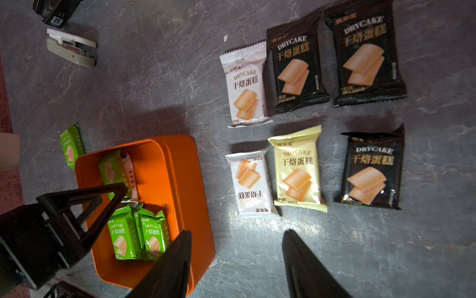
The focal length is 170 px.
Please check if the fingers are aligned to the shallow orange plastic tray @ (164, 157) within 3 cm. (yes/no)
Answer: no
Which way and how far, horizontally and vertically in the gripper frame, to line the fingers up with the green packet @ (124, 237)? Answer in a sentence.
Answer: In gripper coordinates, pointing the fingers straight at the green packet @ (124, 237) calls for a shift of 18.1 cm left and 15.8 cm down.
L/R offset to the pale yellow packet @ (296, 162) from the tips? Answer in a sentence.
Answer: The arm's lateral step to align the jaws with the pale yellow packet @ (296, 162) is 6.5 cm right.
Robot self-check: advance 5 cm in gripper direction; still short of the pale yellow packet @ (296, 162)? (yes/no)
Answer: yes
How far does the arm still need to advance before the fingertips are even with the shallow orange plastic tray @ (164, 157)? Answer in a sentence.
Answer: Along the gripper's pointing direction, the shallow orange plastic tray @ (164, 157) lies ahead of the fingertips by 10.2 cm.
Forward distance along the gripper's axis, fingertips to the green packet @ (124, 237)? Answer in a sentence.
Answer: For the fingertips to be even with the green packet @ (124, 237), the arm must advance 11.8 cm.
